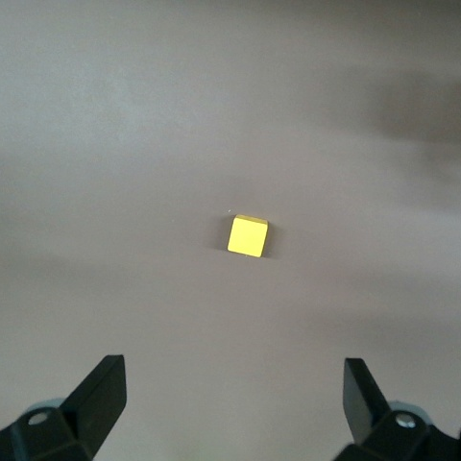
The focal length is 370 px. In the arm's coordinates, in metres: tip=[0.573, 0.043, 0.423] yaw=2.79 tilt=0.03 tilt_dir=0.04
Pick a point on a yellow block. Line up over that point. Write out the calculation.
Yellow block: pixel (248, 234)
Going straight down, the gripper lands at: (259, 240)
Gap right in the image ~ -0.016 m
Gap up in the image ~ 0.009 m
Image right, in the arm's axes = (cos(yaw), sin(yaw)) = (cos(2.79), sin(2.79)) = (-0.939, 0.344)
Image up, in the arm's axes = (-sin(yaw), cos(yaw)) = (-0.344, -0.939)
Move = gap right * image right + gap up * image up = -0.016 * (-0.939, 0.344) + 0.009 * (-0.344, -0.939) = (0.012, -0.014) m
Target = tip + move = (0.573, 0.043) + (0.012, -0.014) = (0.585, 0.029) m
Length of the move = sqrt(0.012**2 + (-0.014)**2) = 0.018 m
Lined up already (within 0.02 m)? 0.018 < 0.02, so yes
